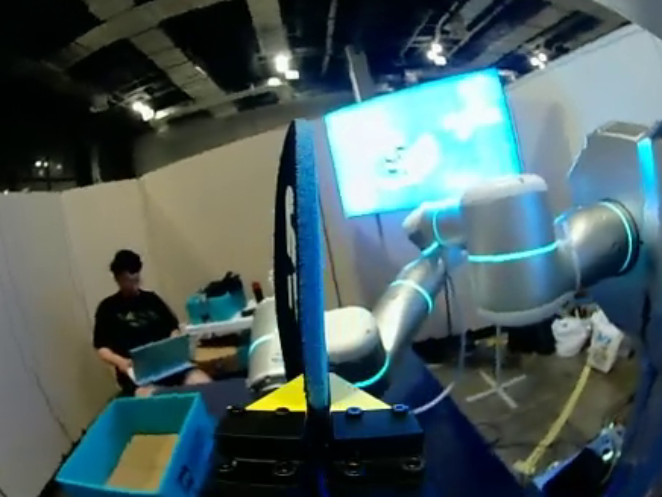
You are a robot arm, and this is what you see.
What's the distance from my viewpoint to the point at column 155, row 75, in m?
3.98
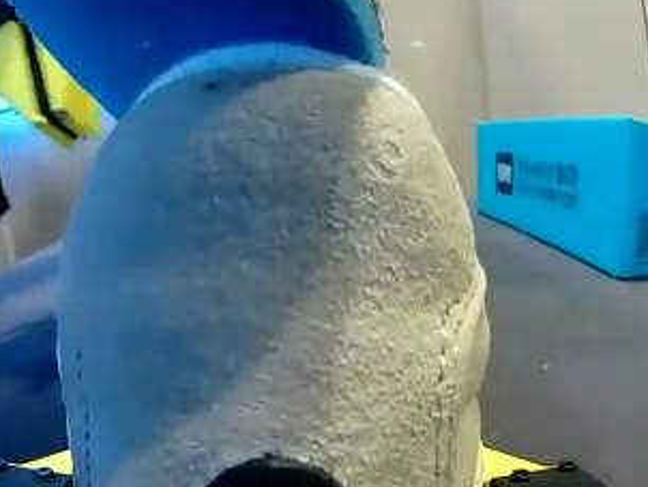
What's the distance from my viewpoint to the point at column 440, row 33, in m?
1.68
